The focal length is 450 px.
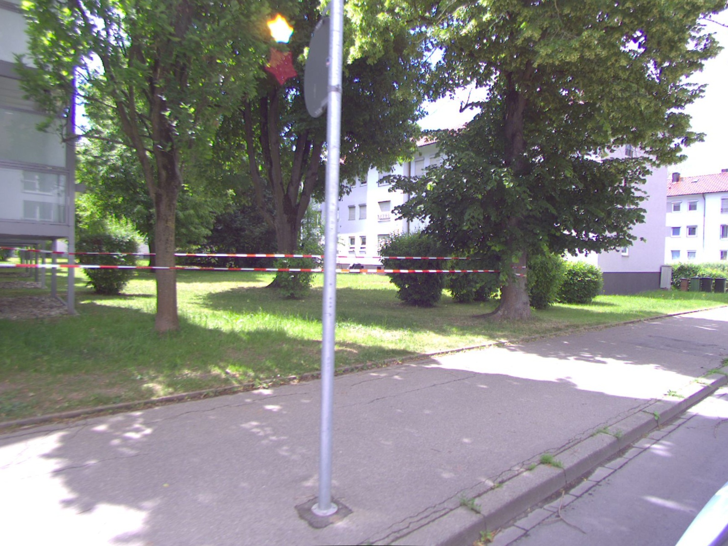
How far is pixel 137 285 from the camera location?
16.4 meters

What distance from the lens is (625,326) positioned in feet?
34.5

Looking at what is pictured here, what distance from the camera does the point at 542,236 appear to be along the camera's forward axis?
10701mm

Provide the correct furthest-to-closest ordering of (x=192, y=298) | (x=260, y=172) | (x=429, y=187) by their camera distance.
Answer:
(x=260, y=172) → (x=192, y=298) → (x=429, y=187)

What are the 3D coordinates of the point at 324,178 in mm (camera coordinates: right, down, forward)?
(-1587, -3729, 18462)

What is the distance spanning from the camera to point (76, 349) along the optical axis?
534 cm

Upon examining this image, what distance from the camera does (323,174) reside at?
1725 centimetres

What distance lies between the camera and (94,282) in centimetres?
1303

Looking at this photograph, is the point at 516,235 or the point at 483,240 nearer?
the point at 516,235

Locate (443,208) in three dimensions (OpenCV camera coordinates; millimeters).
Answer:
(1795, -1396, 10106)

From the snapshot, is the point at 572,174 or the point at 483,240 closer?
the point at 572,174

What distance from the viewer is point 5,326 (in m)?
6.50

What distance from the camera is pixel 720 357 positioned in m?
7.43

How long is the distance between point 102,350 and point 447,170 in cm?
682

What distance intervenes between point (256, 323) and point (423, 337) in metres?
3.19

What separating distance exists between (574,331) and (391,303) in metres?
5.99

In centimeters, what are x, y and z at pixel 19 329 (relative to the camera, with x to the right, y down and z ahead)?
(-474, 75, 629)

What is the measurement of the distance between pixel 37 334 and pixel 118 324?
4.89 feet

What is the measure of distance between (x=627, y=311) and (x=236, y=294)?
39.3 ft

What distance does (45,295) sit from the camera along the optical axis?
11.8 metres

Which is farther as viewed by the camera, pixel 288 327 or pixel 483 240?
pixel 483 240

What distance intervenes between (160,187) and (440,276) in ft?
30.2

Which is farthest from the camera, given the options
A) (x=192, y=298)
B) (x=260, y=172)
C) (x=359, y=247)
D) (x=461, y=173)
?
(x=359, y=247)
